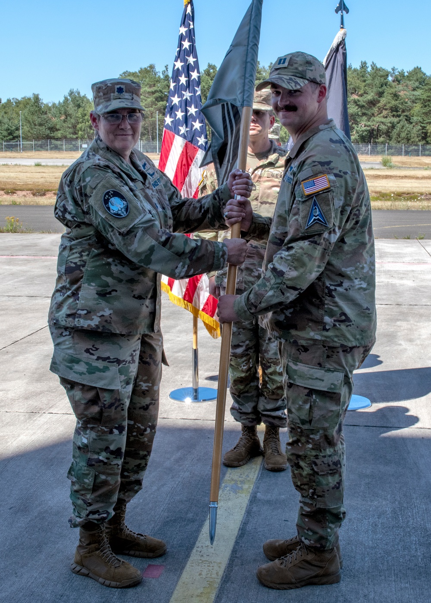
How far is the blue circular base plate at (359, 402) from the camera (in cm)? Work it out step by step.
Opposite edges: (349, 404), (371, 403)
Physical span ≈ 17.7 cm
Span in the image = √((371 − 349)² + (404 − 403)²) = 22 px
Focal length ≈ 610 px
Distance from the camera = focal length × physical span ÷ span in the image = 610 × 17.7 ÷ 22 = 490.8 cm
